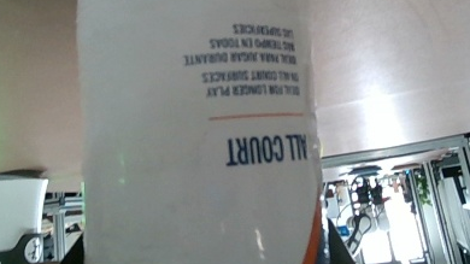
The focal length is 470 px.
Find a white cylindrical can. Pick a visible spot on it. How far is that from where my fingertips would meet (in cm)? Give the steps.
Where the fingertips would meet: pixel (214, 250), depth: about 16.4 cm
White cylindrical can: pixel (204, 240), depth: about 10.3 cm
Forward = object depth - fingertip depth = 10.3 - 16.4 = -6.1 cm
Right of the fingertips: about 0.2 cm
Down from the fingertips: about -2.6 cm
Straight-line distance = sqrt(forward^2 + right^2 + down^2) = sqrt((-6.1)^2 + 0.2^2 + (-2.6)^2) = 6.6 cm
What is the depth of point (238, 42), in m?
0.11
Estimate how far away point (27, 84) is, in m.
0.32
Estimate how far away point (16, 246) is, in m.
0.70
